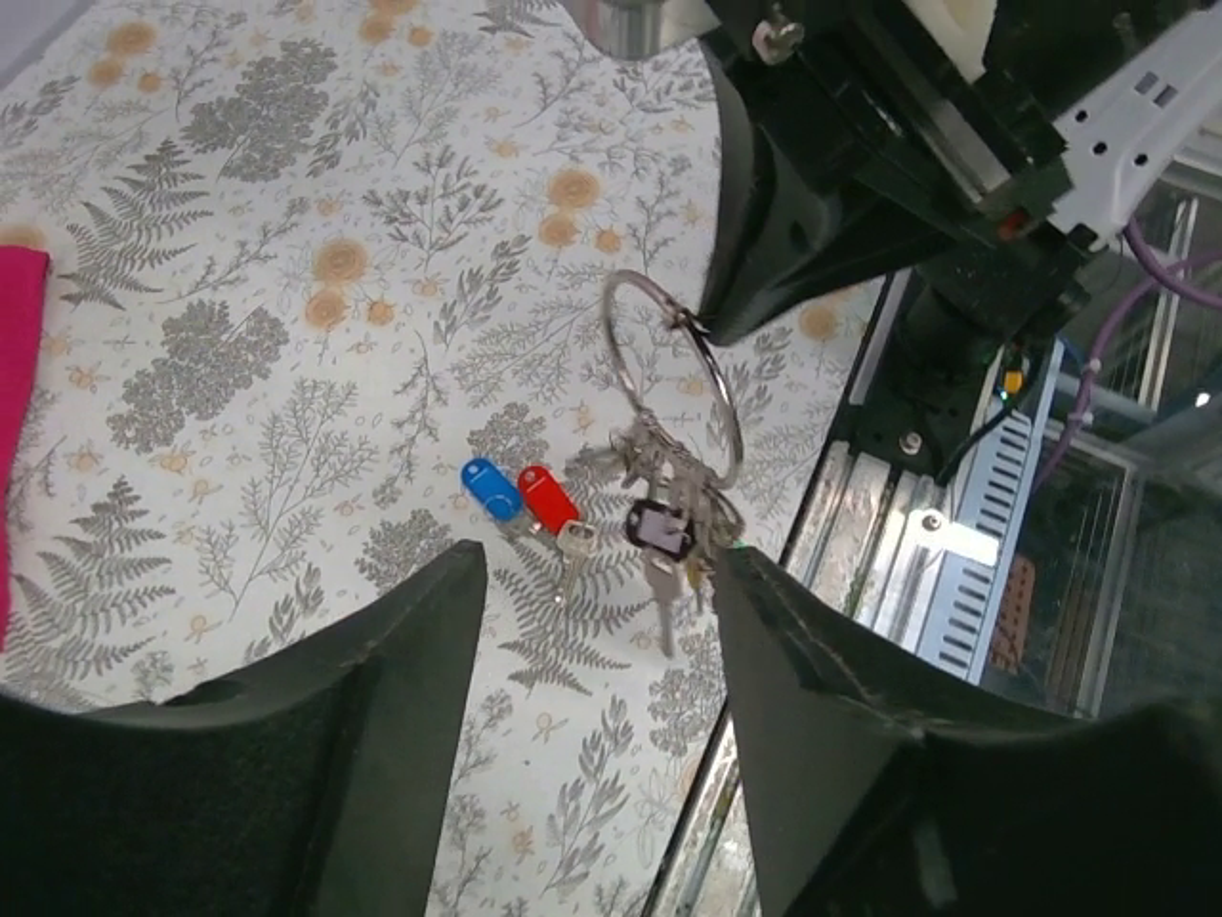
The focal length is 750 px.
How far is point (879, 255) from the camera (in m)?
0.214
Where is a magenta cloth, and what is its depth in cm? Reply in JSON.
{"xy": [31, 262], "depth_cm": 51.7}
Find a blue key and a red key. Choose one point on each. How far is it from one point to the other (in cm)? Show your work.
Blue key: at (485, 482), depth ≈ 47.1 cm
Red key: at (545, 497), depth ≈ 46.4 cm
Gap across the image ≈ 3.9 cm
Depth gap = 47.1 − 46.4 = 0.7 cm
Straight-line distance = √(gap across the image² + depth gap²) = √(3.9² + 0.7²) = 4.0 cm
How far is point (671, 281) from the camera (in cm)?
54.1
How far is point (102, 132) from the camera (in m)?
0.579
